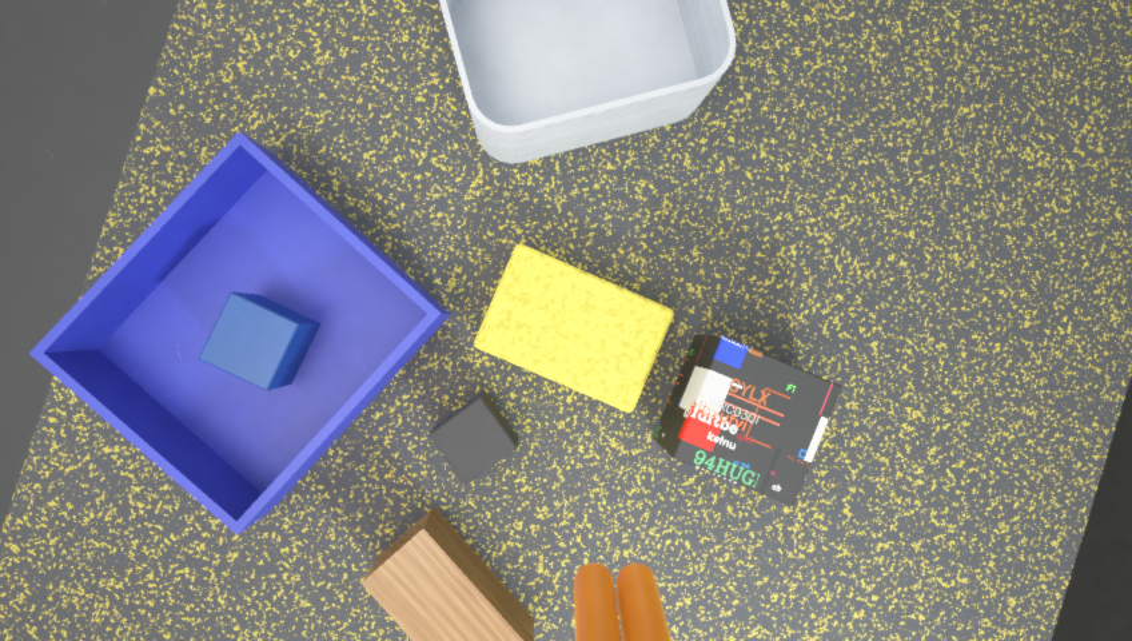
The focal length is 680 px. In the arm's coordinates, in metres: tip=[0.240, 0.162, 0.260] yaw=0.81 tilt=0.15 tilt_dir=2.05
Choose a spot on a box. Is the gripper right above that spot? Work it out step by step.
Box: at (746, 417)
Where the gripper would land: (552, 395)
Gap right in the image ≈ 0.108 m
Gap up in the image ≈ -0.005 m
Image right, in the arm's axes = (cos(yaw), sin(yaw)) = (cos(0.81), sin(0.81)) = (0.689, 0.724)
Image up, in the arm's axes = (-sin(yaw), cos(yaw)) = (-0.724, 0.689)
Move = gap right · image right + gap up · image up = 0.108 · (0.689, 0.724) + (-0.005) · (-0.724, 0.689) = (0.078, 0.075) m
Goal = tip + move = (0.240, 0.162) + (0.078, 0.075) = (0.318, 0.237) m
Length of the move = √(0.078² + 0.075²) = 0.108 m
Lined up (within 0.02 m)? 0.108 ≥ 0.02, so no
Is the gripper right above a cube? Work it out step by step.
Cube: at (474, 438)
Where the gripper would land: (552, 395)
Gap right in the image ≈ -0.047 m
Gap up in the image ≈ -0.021 m
Image right, in the arm's axes = (cos(yaw), sin(yaw)) = (cos(0.81), sin(0.81)) = (0.689, 0.724)
Image up, in the arm's axes = (-sin(yaw), cos(yaw)) = (-0.724, 0.689)
Move = gap right · image right + gap up · image up = -0.047 · (0.689, 0.724) + (-0.021) · (-0.724, 0.689) = (-0.017, -0.048) m
Goal = tip + move = (0.240, 0.162) + (-0.017, -0.048) = (0.223, 0.114) m
Length of the move = √((-0.017)² + (-0.048)²) = 0.051 m
Lined up (within 0.02 m)? 0.051 ≥ 0.02, so no
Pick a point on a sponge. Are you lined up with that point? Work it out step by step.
Sponge: at (574, 327)
Where the gripper would land: (552, 395)
Gap right in the image ≈ 0.012 m
Gap up in the image ≈ 0.044 m
Image right, in the arm's axes = (cos(yaw), sin(yaw)) = (cos(0.81), sin(0.81)) = (0.689, 0.724)
Image up, in the arm's axes = (-sin(yaw), cos(yaw)) = (-0.724, 0.689)
Move = gap right · image right + gap up · image up = 0.012 · (0.689, 0.724) + 0.044 · (-0.724, 0.689) = (-0.024, 0.039) m
Goal = tip + move = (0.240, 0.162) + (-0.024, 0.039) = (0.216, 0.201) m
Length of the move = √((-0.024)² + 0.039²) = 0.046 m
Lined up (within 0.02 m)? 0.046 ≥ 0.02, so no
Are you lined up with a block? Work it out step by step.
Block: at (445, 588)
Where the gripper would land: (552, 395)
Gap right in the image ≈ -0.063 m
Gap up in the image ≈ -0.107 m
Image right, in the arm's axes = (cos(yaw), sin(yaw)) = (cos(0.81), sin(0.81)) = (0.689, 0.724)
Image up, in the arm's axes = (-sin(yaw), cos(yaw)) = (-0.724, 0.689)
Move = gap right · image right + gap up · image up = -0.063 · (0.689, 0.724) + (-0.107) · (-0.724, 0.689) = (0.034, -0.119) m
Goal = tip + move = (0.240, 0.162) + (0.034, -0.119) = (0.274, 0.043) m
Length of the move = √(0.034² + (-0.119)²) = 0.124 m
Lined up (within 0.02 m)? 0.124 ≥ 0.02, so no
